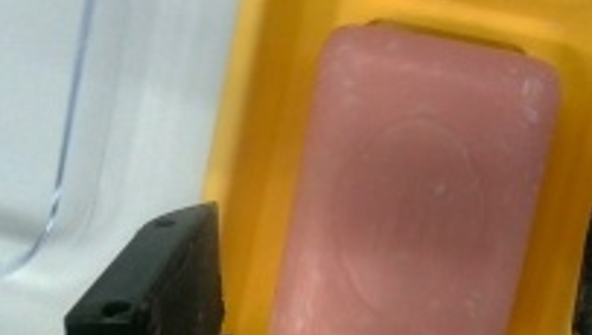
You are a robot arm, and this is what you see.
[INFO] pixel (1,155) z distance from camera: 20.0 centimetres
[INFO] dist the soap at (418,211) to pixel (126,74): 10.2 centimetres
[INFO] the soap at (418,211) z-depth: 13.3 centimetres
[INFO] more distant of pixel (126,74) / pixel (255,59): pixel (126,74)
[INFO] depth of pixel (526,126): 13.0 centimetres
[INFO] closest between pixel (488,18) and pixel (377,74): pixel (377,74)
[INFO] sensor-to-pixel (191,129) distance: 18.8 centimetres
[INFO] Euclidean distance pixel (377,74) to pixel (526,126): 3.3 centimetres
